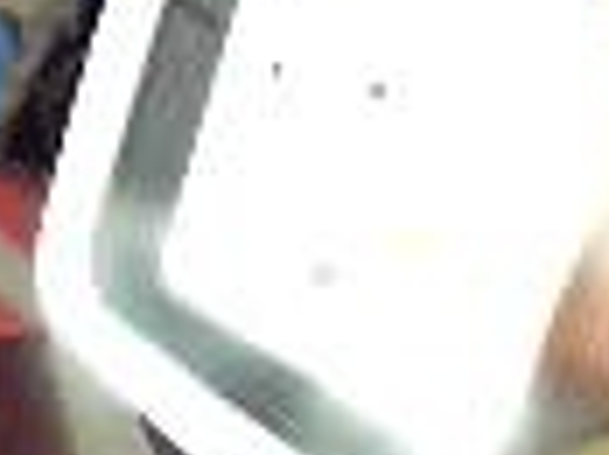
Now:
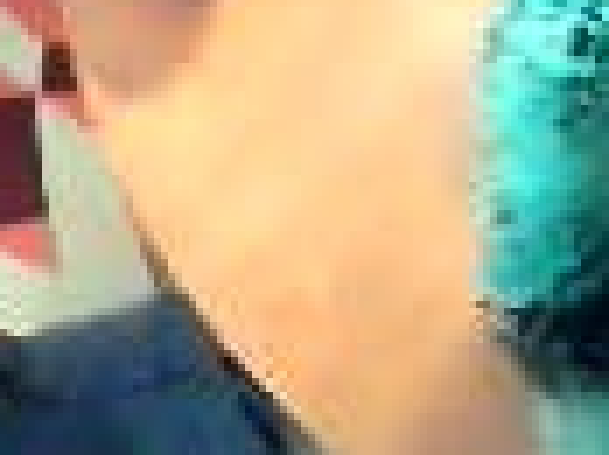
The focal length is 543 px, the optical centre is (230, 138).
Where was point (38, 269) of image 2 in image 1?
out of view
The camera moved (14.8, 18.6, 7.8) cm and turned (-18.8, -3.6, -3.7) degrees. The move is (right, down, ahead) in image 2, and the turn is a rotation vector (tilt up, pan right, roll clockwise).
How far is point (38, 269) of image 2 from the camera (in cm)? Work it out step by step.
Match in image 1: out of view, so can't triangulate
Depth: about 138.7 cm
